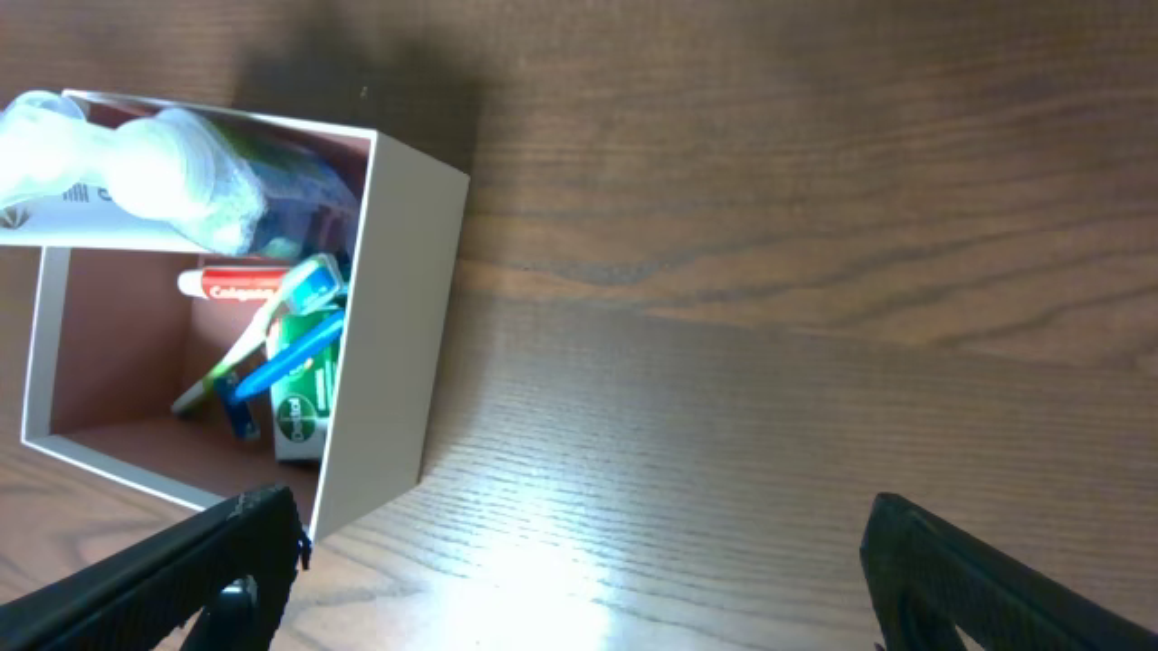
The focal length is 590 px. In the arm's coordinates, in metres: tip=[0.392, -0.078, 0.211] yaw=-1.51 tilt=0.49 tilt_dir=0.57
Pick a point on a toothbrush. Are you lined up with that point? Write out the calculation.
Toothbrush: pixel (312, 283)
Where the gripper would land: (681, 388)
Offset right in the picture ~ -0.189 m
Offset up in the picture ~ 0.054 m
Picture right, in the arm's axes = (cos(yaw), sin(yaw)) = (cos(-1.51), sin(-1.51)) = (0.061, -0.998)
Picture up, in the arm's axes = (-sin(yaw), cos(yaw)) = (0.998, 0.061)
Move = offset right * picture right + offset up * picture up = -0.189 * (0.061, -0.998) + 0.054 * (0.998, 0.061) = (0.042, 0.192) m
New position = tip + move = (0.392, -0.078) + (0.042, 0.192) = (0.434, 0.114) m
Distance to move = sqrt(0.042**2 + 0.192**2) = 0.197 m
Lined up (within 0.02 m)? 0.197 >= 0.02, so no
